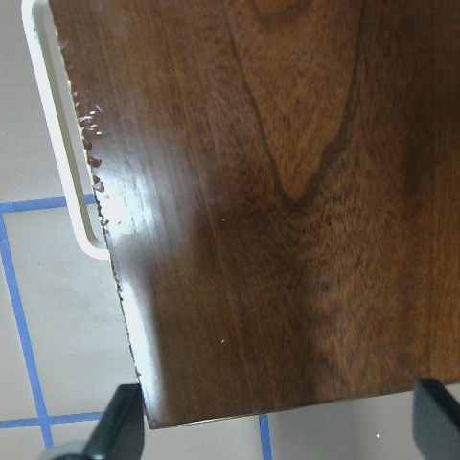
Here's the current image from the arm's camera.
The planar move that aligns the end effector with the white handle is 11.4 cm left and 5.0 cm up.
For the fingertips to be even with the white handle, the arm must advance 12.7 cm.
